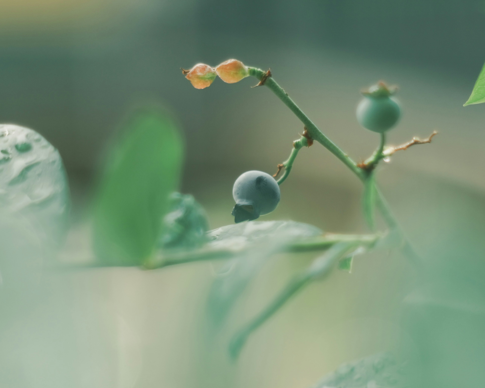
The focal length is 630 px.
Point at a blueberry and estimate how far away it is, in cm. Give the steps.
Pixel: (254, 195)
Edge pixels: (235, 221), (270, 175)
Size in the image = √((270 - 235)² + (221 - 175)²) = 58 px
Real size ≈ 1.6 cm
Depth = focal length × real size / size in the image = 630 × 1.6 / 58 = 17.4 cm
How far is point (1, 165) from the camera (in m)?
0.145
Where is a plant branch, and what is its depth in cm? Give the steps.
Pixel: (332, 149)
Edge pixels: (254, 67), (418, 258)
Size in the image = √((418 - 254)² + (258 - 67)²) = 252 px
Real size ≈ 6.0 cm
Depth = focal length × real size / size in the image = 630 × 6.0 / 252 = 15.0 cm
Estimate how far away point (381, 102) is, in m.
0.170
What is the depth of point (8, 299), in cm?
11.4
